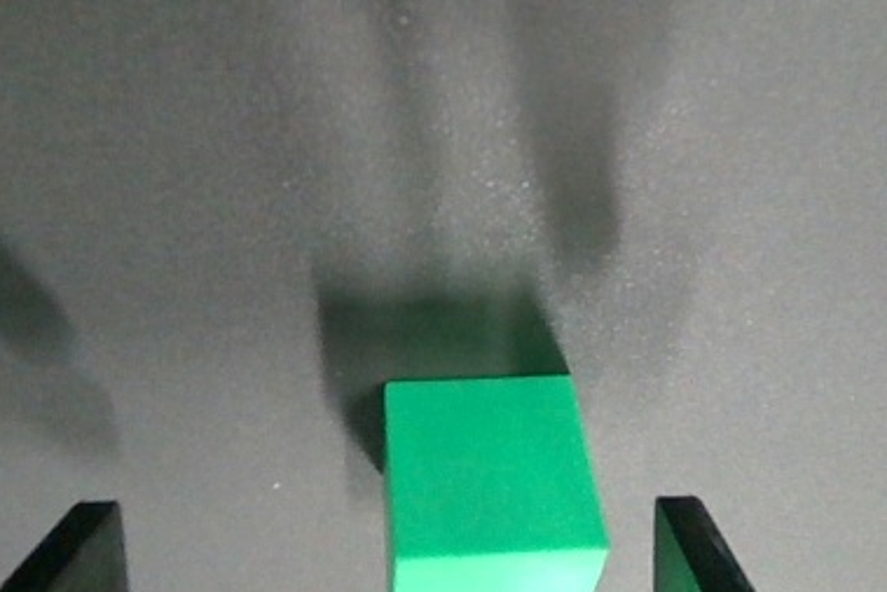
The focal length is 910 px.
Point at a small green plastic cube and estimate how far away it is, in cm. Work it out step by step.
Pixel: (490, 508)
Edges: (388, 514), (599, 505)
Span in the image = √((599 − 388)² + (514 − 505)²) = 211 px
Physical span ≈ 3.5 cm
Distance from the camera = focal length × physical span ÷ span in the image = 910 × 3.5 ÷ 211 = 15.1 cm
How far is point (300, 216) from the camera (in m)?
0.135
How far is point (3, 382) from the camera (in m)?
0.154
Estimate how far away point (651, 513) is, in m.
0.208
